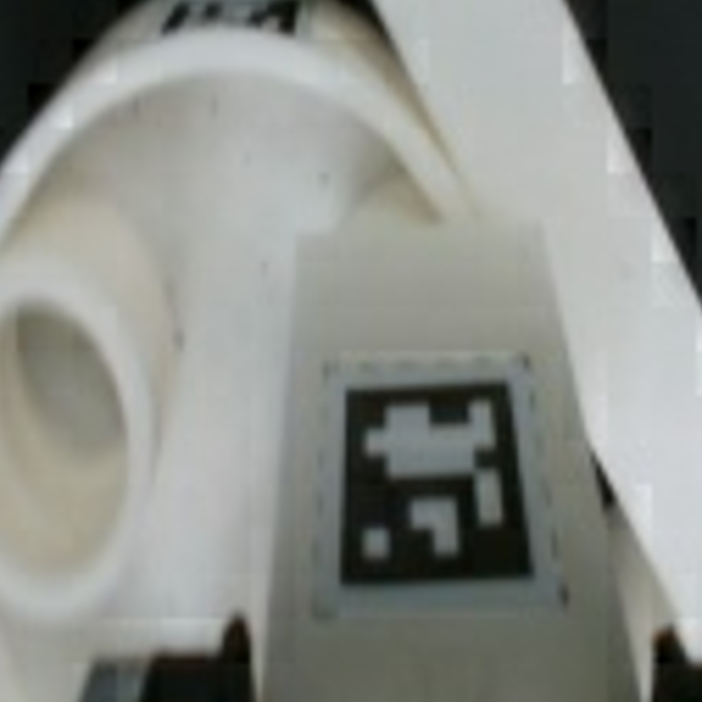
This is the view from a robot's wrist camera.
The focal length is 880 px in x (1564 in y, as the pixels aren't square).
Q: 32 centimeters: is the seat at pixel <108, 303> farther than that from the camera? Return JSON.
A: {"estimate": false}
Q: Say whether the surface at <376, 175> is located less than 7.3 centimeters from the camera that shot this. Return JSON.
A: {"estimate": false}
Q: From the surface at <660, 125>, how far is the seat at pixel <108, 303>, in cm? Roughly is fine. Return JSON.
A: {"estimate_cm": 10}
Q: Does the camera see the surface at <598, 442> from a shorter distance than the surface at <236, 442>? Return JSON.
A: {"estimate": true}
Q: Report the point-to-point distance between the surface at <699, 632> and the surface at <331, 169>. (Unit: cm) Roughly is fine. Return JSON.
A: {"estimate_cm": 7}
